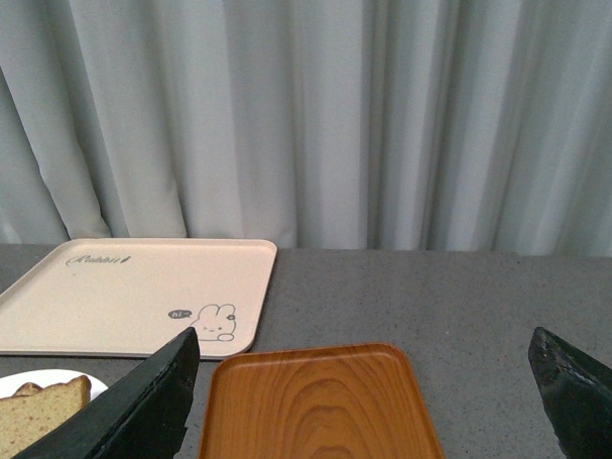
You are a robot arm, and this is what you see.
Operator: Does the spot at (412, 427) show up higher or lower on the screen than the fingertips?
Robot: In the shot, the spot at (412, 427) appears lower than the fingertips.
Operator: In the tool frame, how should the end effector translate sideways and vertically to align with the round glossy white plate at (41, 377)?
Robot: In the gripper's own frame, pointing the fingers straight at the round glossy white plate at (41, 377) calls for a shift of 301 mm to the left and 255 mm down.
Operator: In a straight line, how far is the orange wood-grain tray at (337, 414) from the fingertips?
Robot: About 333 mm from the orange wood-grain tray.
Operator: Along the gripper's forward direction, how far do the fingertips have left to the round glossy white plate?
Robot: About 213 mm.
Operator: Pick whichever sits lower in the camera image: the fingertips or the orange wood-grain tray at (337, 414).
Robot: The orange wood-grain tray at (337, 414) is lower in the camera image.
